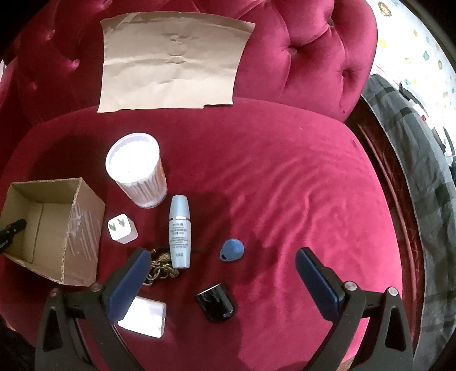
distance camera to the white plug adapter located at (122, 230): 173 mm
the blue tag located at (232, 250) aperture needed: 30 mm
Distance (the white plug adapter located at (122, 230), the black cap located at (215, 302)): 129 mm
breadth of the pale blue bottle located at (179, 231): 26 mm
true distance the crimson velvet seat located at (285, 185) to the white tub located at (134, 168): 212 mm
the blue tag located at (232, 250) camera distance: 206 mm
